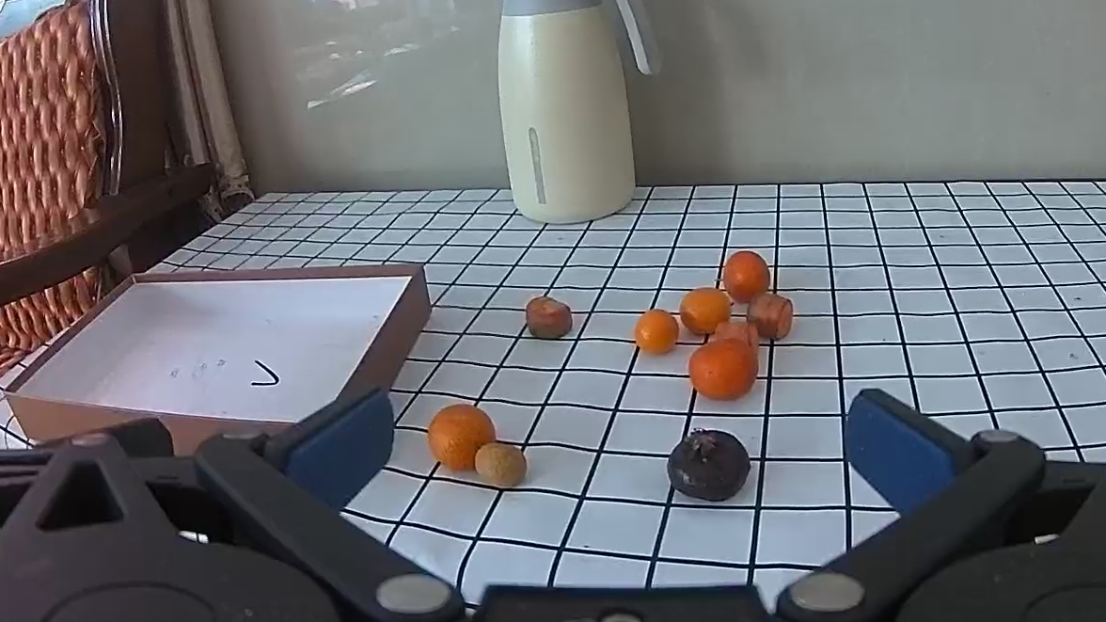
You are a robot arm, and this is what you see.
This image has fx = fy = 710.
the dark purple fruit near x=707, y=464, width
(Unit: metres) Looks like 0.042 metres.
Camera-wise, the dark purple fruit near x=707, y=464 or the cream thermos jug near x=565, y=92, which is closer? Looks like the dark purple fruit.
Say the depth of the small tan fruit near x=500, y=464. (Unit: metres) The camera is 0.369 metres from the small tan fruit near x=500, y=464.
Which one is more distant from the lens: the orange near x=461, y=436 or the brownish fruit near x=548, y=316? It's the brownish fruit.
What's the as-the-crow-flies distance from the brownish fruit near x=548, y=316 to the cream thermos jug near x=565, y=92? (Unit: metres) Looks like 0.253 metres.
